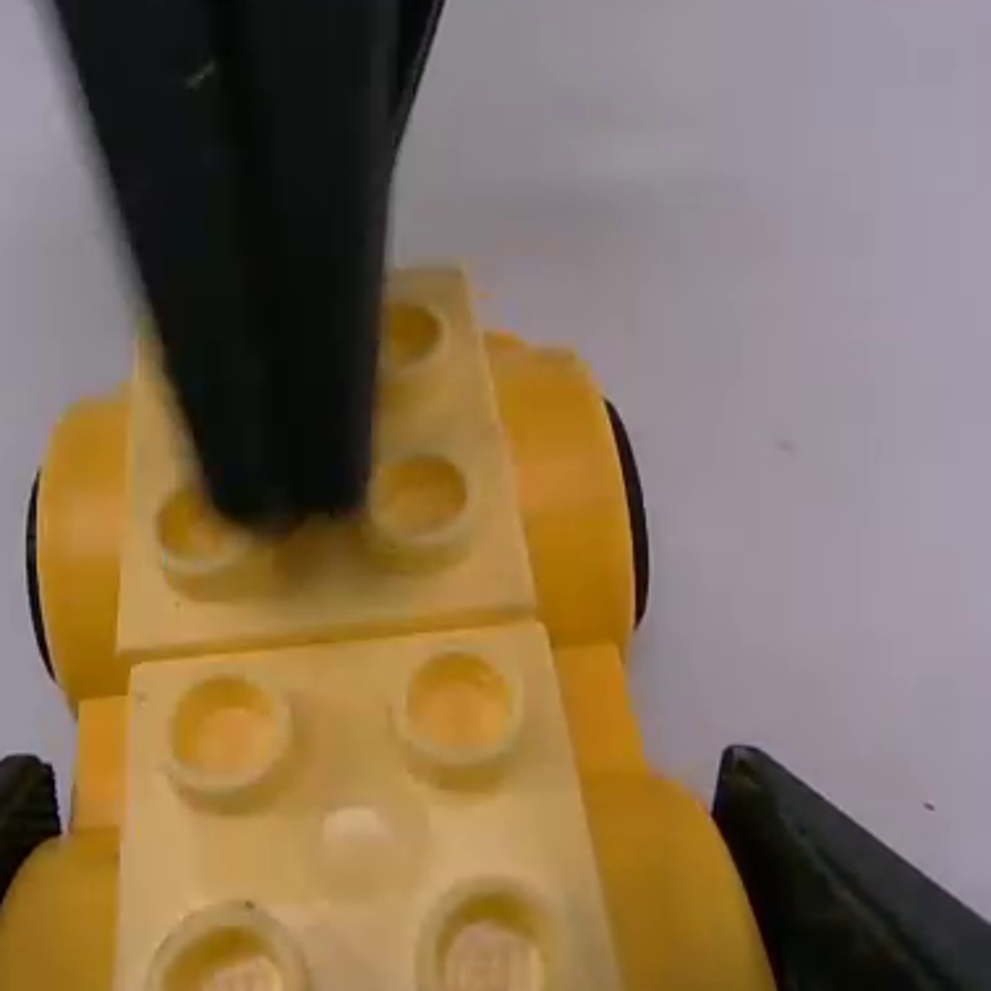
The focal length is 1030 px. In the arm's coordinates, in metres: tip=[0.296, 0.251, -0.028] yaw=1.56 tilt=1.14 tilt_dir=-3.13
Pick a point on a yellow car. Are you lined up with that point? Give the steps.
Yellow car: pixel (349, 715)
Spot straight below the gripper: (382, 811)
Offset right in the image: about -0.001 m
Offset up in the image: about -0.003 m
Image right, in the arm's axes = (cos(yaw), sin(yaw)) = (cos(1.56), sin(1.56)) = (0.011, 1.000)
Image up, in the arm's axes = (-sin(yaw), cos(yaw)) = (-1.000, 0.011)
Move = offset right * image right + offset up * image up = -0.001 * (0.011, 1.000) + (-0.003) * (-1.000, 0.011) = (0.003, -0.001) m
Target = tip + move = (0.296, 0.251) + (0.003, -0.001) = (0.299, 0.250) m
Distance to move = sqrt(0.003^2 + (-0.001)^2) = 0.003 m
Lined up (within 0.02 m)? 0.003 < 0.02, so yes
